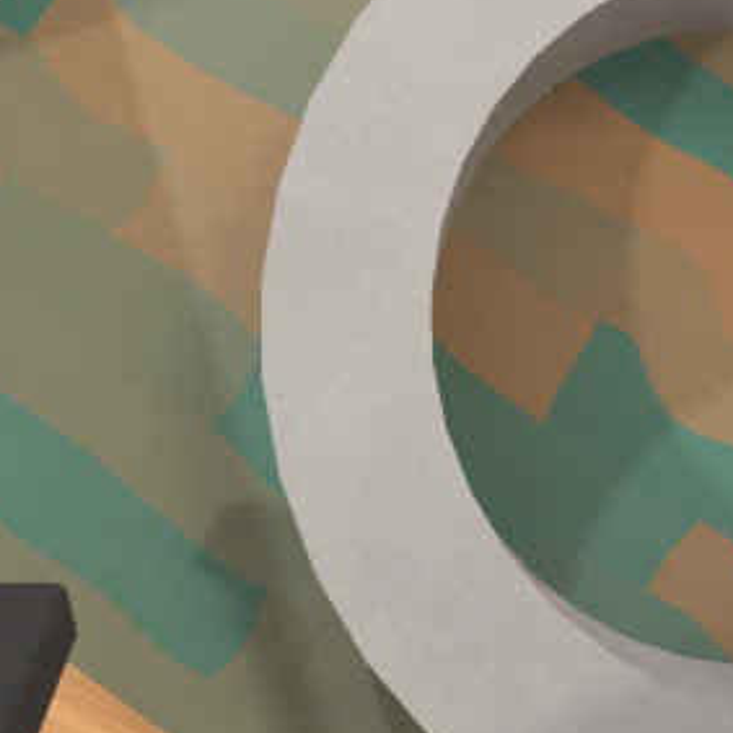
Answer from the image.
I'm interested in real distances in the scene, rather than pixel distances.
Question: How far is the spot at pixel (x=293, y=563) located from the spot at pixel (x=1, y=542)?
Answer: About 34 mm

Question: How far is the spot at pixel (x=278, y=138) located from the spot at pixel (x=143, y=104)?
Answer: About 17 mm

Question: What is the depth value of the spot at pixel (x=1, y=542)?
Answer: About 133 mm

Question: How far away from the viewer does the spot at pixel (x=278, y=138) sit?
Answer: About 134 mm

Question: Depth of the spot at pixel (x=293, y=563) from the viewer?
Answer: About 131 mm

Question: How far is the spot at pixel (x=91, y=581) from where the picture was taken?
Answer: About 132 mm

Question: Can you tell how far the spot at pixel (x=143, y=104) is from the camera?
Answer: About 135 mm

